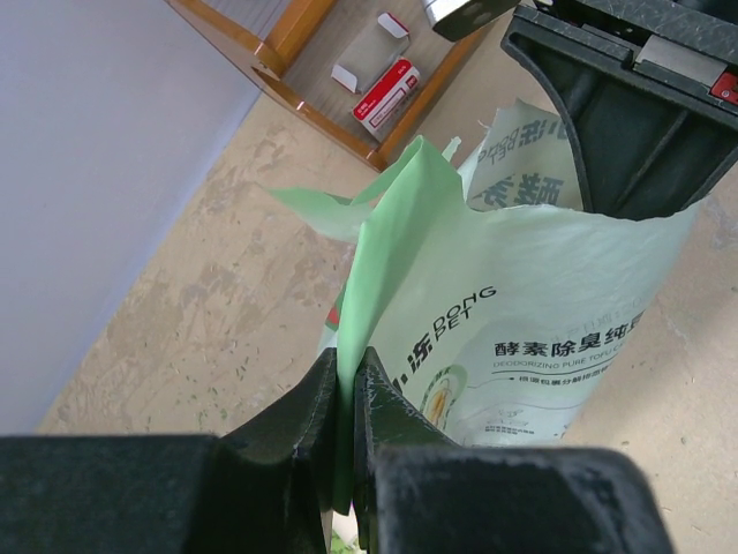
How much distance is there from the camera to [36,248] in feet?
1.473

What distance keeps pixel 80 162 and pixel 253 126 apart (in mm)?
179

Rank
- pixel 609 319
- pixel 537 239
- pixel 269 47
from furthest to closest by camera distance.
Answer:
1. pixel 269 47
2. pixel 609 319
3. pixel 537 239

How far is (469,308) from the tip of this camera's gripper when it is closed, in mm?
60

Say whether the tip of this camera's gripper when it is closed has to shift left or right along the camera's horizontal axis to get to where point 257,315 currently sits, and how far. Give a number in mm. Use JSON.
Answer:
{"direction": "left", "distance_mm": 117}

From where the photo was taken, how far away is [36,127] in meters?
0.385

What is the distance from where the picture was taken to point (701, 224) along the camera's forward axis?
344 millimetres

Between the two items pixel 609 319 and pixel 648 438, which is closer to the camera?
pixel 609 319

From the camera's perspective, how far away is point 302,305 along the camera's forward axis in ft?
1.516

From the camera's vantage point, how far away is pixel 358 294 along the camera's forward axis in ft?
0.390

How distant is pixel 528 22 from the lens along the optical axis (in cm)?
17.9

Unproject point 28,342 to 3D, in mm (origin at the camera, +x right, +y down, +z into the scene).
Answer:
(-396, 70, 507)

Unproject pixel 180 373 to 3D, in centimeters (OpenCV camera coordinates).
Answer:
(-22.1, 10.5, 50.9)

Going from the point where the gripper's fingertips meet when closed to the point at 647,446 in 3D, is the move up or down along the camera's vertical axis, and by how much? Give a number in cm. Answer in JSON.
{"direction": "down", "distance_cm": 10.2}

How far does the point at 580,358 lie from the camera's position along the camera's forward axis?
0.218 metres

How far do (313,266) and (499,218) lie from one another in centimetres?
32.1

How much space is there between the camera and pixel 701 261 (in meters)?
0.341

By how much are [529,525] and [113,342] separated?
62.2 cm

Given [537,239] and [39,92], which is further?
[39,92]

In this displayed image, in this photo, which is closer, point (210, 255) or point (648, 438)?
point (648, 438)

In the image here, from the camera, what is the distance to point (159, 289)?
53.4 cm

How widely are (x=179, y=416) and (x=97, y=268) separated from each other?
195 mm

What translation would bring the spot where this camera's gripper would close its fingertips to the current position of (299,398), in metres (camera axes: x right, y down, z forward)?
(-0.008, 0.001, -0.050)

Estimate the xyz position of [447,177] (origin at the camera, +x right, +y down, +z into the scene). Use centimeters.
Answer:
(2.3, -3.2, 13.9)

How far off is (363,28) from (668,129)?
0.374 metres

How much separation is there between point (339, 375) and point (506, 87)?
1.244 feet

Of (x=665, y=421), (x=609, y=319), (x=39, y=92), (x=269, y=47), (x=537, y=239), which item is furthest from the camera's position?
(x=39, y=92)
